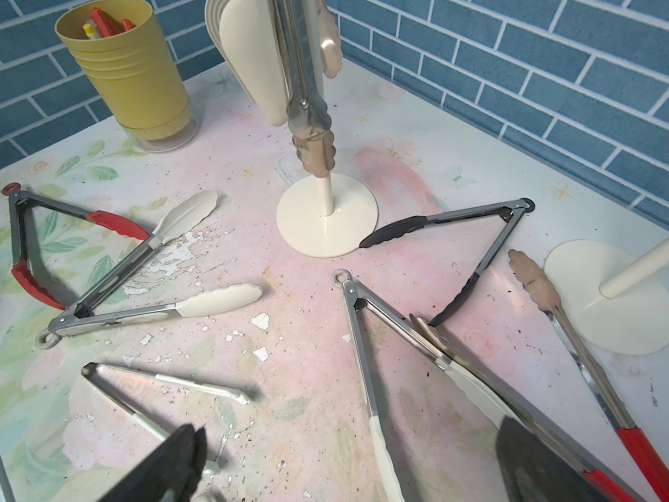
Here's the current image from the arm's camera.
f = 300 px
Checking: how far is the spot at (12, 402) from my camera right now?
about 309mm
For the log: distance between the spot at (337, 461) and the spot at (609, 241)?
about 431mm
what is distance of the spot at (337, 461) to the camera
about 273mm
Out of the spot at (263, 209) and the spot at (434, 84), which is closer in?
the spot at (263, 209)
